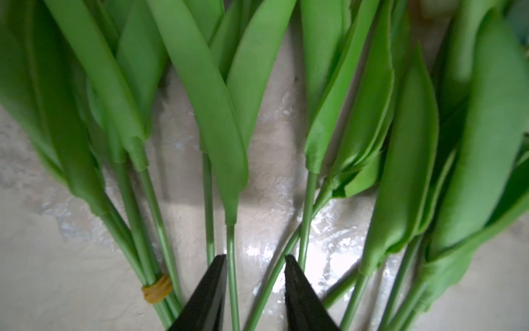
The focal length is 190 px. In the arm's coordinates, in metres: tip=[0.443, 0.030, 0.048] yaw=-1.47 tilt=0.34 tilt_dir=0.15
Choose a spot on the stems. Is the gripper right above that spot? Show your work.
Stems: at (306, 214)
Going straight down, the gripper lands at: (253, 236)
Gap right in the picture ~ 0.030 m
Gap up in the picture ~ 0.020 m
Picture right, in the arm's axes = (cos(yaw), sin(yaw)) = (cos(-1.47), sin(-1.47)) = (0.101, -0.995)
Picture up, in the arm's axes = (-sin(yaw), cos(yaw)) = (0.995, 0.101)
Move = gap right * picture right + gap up * picture up = 0.030 * (0.101, -0.995) + 0.020 * (0.995, 0.101) = (0.023, -0.028) m
Target = tip + move = (0.443, 0.030) + (0.023, -0.028) = (0.466, 0.002) m
Length of the move = sqrt(0.023**2 + (-0.028)**2) = 0.036 m
Lined up (within 0.02 m)? 0.036 >= 0.02, so no
